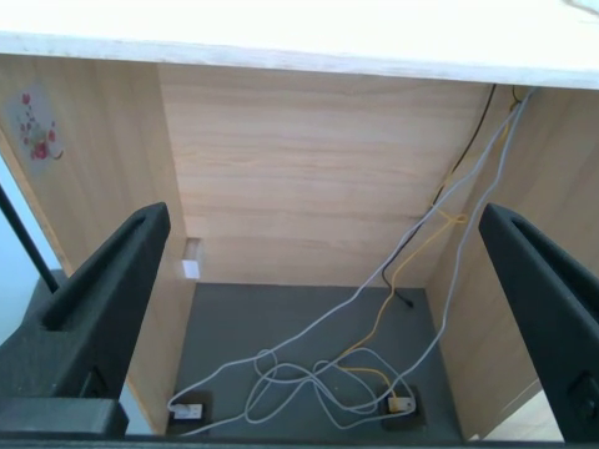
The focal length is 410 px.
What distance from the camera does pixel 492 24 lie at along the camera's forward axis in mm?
333

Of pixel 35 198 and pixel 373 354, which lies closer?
pixel 35 198

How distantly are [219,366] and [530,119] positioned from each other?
96.8cm

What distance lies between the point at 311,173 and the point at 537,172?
48.2cm

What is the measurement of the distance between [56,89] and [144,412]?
699 millimetres

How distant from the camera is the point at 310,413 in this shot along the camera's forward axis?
3.549 ft

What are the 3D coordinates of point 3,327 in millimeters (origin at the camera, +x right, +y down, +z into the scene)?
(-808, 281, 1127)

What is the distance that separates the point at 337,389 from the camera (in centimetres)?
112.4

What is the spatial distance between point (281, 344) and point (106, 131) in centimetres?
83.3

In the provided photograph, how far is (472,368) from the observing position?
1.039 meters

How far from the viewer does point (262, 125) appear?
919 millimetres

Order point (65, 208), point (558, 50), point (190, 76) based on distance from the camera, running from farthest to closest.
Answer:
point (190, 76) → point (65, 208) → point (558, 50)

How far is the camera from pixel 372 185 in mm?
1047

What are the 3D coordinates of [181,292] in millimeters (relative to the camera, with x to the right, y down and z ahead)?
(-321, 187, 1132)

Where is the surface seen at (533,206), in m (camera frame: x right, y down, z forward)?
(0.465, -0.035, 0.826)

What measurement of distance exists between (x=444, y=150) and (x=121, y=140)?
706 mm

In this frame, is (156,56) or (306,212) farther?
(306,212)

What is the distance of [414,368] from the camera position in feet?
3.858

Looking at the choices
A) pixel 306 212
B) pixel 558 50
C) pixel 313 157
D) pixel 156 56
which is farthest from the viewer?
pixel 306 212

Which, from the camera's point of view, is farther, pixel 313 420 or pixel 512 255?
pixel 313 420

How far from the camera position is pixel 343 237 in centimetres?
118.5

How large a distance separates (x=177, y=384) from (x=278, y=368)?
0.899 feet

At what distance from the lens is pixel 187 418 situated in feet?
3.432
